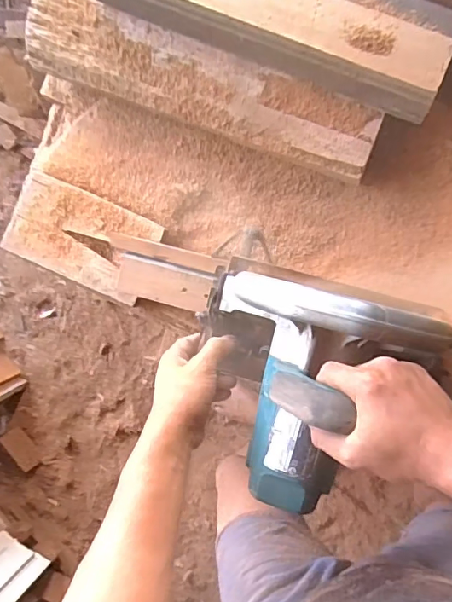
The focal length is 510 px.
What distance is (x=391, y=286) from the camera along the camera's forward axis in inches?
25.60

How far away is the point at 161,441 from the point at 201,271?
8.00 inches

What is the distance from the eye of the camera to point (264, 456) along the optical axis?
0.478 metres

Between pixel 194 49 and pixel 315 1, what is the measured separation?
15.6cm

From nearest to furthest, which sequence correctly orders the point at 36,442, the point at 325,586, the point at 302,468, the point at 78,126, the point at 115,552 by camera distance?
the point at 115,552
the point at 302,468
the point at 325,586
the point at 78,126
the point at 36,442

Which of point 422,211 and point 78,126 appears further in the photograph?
point 78,126

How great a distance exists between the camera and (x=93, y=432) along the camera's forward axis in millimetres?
1320

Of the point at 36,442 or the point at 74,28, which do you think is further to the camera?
the point at 36,442

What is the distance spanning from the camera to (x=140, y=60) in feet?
2.186

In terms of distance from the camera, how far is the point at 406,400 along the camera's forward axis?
36.3cm

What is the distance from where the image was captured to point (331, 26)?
1.871 feet

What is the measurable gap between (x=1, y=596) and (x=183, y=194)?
1042mm

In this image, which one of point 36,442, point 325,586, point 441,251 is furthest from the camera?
point 36,442

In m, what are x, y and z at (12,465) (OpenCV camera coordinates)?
(-0.587, 0.457, 1.401)

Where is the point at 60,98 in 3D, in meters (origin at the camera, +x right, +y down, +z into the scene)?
(-0.234, -0.286, 0.765)

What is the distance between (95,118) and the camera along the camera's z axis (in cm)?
73.0

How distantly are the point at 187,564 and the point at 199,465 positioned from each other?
0.878 ft

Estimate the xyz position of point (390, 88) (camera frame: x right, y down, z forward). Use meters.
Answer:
(0.181, -0.232, 0.566)

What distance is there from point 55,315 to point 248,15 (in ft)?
3.243

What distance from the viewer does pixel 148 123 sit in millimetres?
712

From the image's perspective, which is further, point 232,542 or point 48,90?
point 48,90

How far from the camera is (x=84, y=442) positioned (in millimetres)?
1323

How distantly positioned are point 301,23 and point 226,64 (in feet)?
0.349
